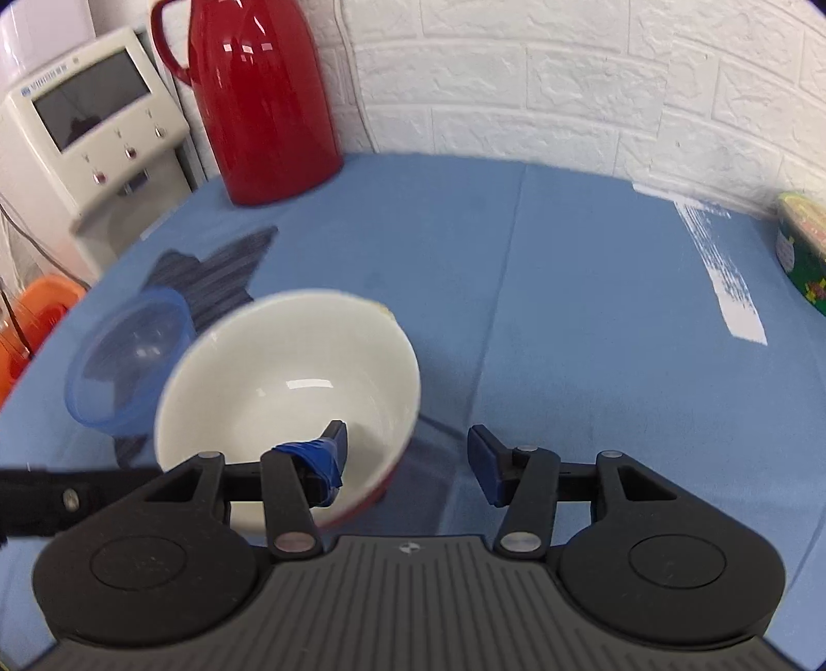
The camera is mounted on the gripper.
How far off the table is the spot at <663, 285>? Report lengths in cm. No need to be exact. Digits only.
0
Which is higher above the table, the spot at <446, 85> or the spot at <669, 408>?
spot at <446, 85>
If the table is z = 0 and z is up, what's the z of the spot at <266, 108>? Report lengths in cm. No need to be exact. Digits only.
10
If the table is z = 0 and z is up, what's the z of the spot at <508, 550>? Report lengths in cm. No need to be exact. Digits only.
10
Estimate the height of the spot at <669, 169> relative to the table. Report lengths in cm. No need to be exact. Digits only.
2
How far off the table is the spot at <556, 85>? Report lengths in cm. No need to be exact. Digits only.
9
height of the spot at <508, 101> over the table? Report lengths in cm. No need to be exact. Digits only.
6
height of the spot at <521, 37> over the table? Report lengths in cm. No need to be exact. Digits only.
13
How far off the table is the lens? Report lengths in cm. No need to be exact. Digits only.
16
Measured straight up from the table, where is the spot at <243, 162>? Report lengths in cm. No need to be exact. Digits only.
5
